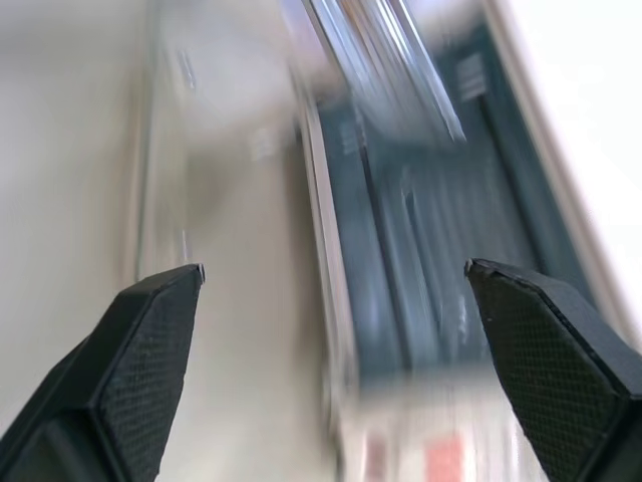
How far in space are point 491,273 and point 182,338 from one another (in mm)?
70

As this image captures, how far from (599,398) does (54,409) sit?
79 millimetres

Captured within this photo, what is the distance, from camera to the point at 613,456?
0.192 feet

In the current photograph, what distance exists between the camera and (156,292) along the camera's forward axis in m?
0.075

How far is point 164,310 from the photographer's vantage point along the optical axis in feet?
0.248

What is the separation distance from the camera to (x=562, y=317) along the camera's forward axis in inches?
2.64

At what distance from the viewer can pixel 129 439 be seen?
0.204 feet

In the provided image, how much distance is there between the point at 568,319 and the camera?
0.216 ft

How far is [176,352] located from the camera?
81 mm

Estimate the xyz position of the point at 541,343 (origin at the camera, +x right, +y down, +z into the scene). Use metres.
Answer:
(0.041, 0.019, 0.071)

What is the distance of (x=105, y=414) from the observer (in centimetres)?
5.7

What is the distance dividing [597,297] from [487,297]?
116mm

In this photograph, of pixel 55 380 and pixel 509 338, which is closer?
pixel 55 380

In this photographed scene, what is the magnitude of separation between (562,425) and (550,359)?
0.035ft

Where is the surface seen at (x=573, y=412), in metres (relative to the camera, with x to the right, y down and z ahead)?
(0.042, 0.028, 0.063)

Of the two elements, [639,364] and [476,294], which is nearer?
[639,364]

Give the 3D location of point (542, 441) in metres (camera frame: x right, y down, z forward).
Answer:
(0.042, 0.037, 0.072)

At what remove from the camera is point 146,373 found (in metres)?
0.068
